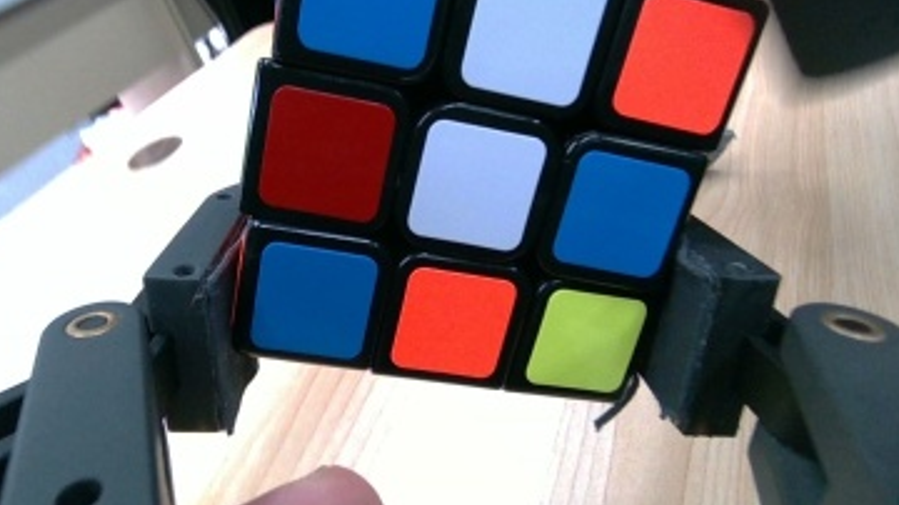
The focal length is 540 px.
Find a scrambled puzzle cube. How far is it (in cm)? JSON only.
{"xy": [500, 76], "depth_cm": 7.0}
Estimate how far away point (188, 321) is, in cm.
7.2
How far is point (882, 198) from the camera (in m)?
0.211
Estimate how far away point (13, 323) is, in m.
0.314
